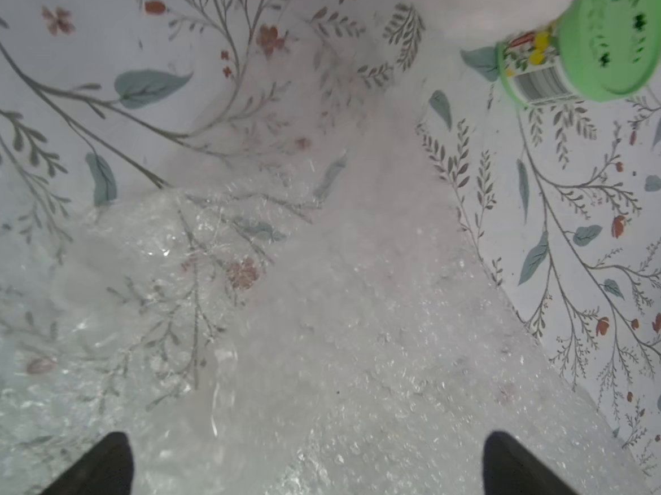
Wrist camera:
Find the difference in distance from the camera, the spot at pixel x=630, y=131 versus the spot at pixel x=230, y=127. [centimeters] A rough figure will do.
10
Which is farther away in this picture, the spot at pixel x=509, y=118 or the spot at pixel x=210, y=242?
spot at pixel x=509, y=118
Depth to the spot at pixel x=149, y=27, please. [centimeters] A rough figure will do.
16
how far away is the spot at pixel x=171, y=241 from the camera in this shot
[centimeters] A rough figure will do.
17
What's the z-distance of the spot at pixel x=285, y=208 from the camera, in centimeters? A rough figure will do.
19
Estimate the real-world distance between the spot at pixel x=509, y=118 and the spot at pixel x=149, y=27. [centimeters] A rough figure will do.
20
